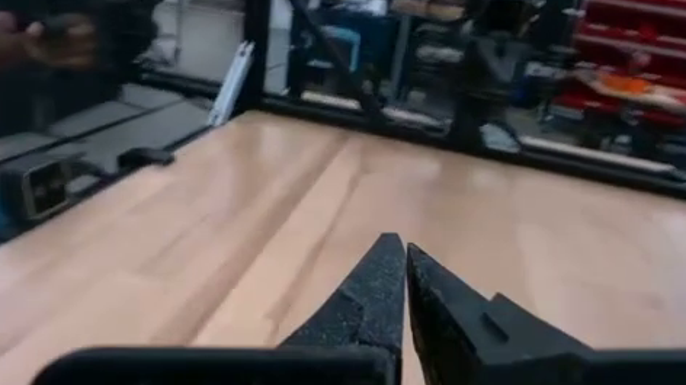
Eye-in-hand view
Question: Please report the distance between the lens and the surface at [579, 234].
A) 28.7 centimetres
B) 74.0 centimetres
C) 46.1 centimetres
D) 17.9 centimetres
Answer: C

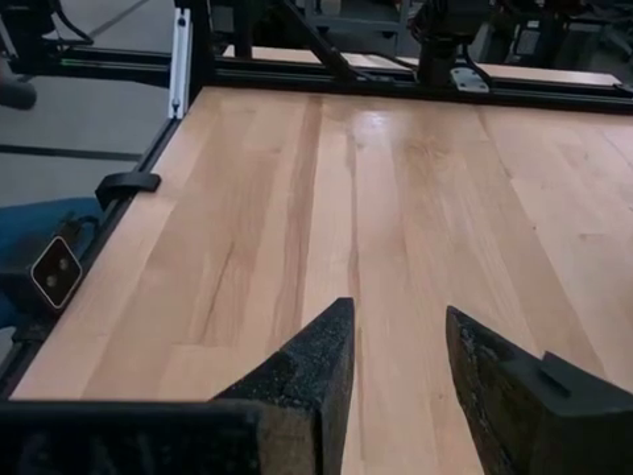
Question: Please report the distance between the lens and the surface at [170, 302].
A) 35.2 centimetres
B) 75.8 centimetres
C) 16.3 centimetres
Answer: A

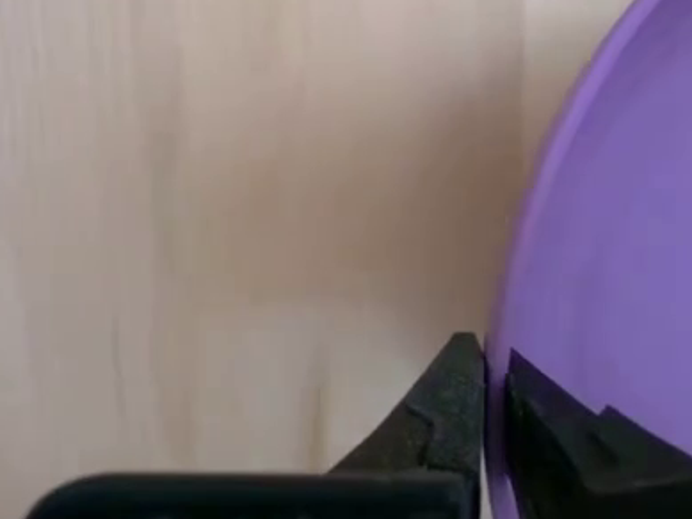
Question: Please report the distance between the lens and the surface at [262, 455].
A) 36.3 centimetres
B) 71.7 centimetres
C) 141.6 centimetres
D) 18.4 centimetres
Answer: D

